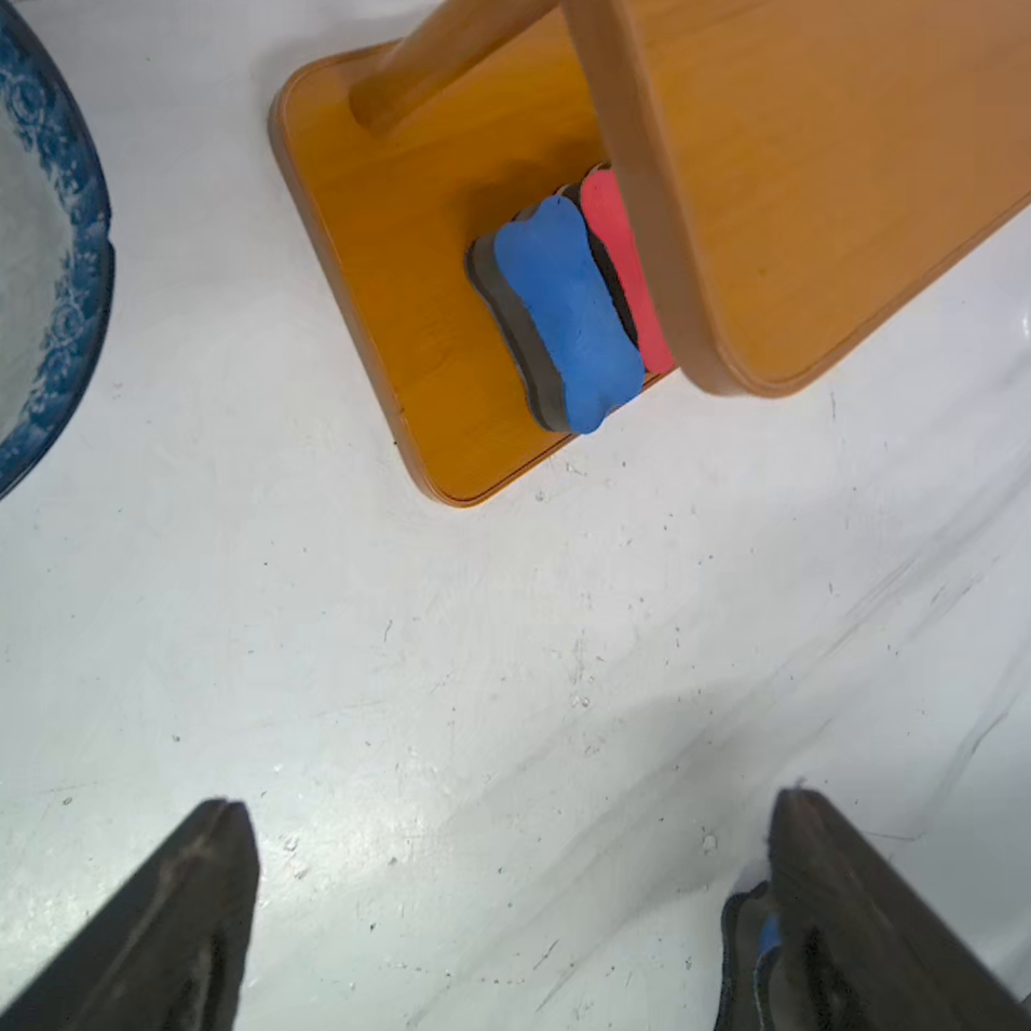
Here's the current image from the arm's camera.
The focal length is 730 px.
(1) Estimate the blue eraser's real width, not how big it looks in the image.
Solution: My estimate is 3.7 centimeters.
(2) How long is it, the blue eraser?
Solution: Estimated 6.8 centimeters.
